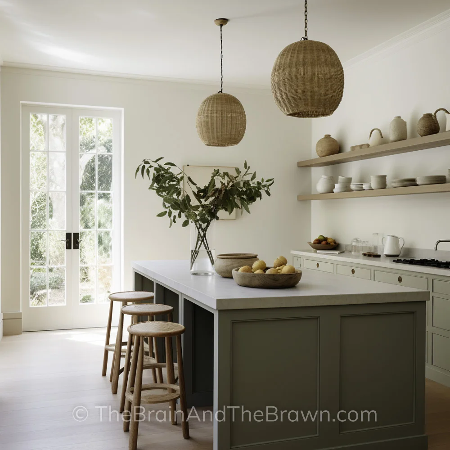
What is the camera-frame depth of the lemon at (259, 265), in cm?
270.5
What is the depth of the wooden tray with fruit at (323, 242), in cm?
553.1
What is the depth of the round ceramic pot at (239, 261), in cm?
301.6
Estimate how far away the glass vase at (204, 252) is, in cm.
313.3
